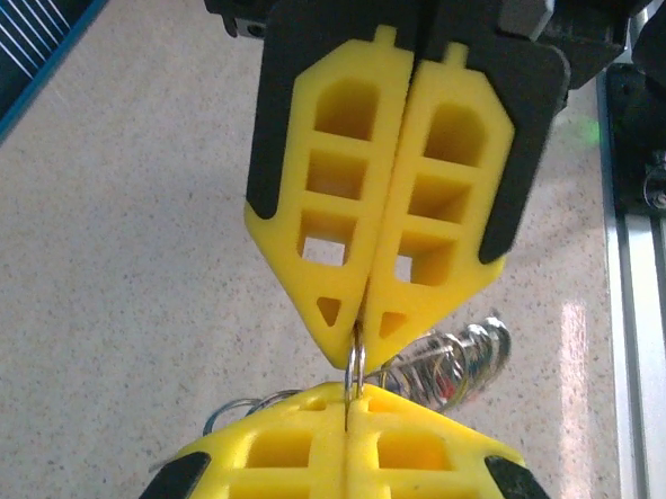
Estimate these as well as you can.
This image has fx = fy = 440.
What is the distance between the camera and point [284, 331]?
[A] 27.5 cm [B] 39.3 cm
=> [B]
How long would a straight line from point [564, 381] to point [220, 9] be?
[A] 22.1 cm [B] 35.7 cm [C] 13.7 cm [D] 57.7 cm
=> [B]
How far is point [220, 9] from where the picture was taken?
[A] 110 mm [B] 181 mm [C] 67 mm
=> [A]
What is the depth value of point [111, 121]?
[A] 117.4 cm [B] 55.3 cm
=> [B]
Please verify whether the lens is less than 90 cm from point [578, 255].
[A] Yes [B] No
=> [A]
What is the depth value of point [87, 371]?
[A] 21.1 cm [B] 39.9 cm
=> [B]
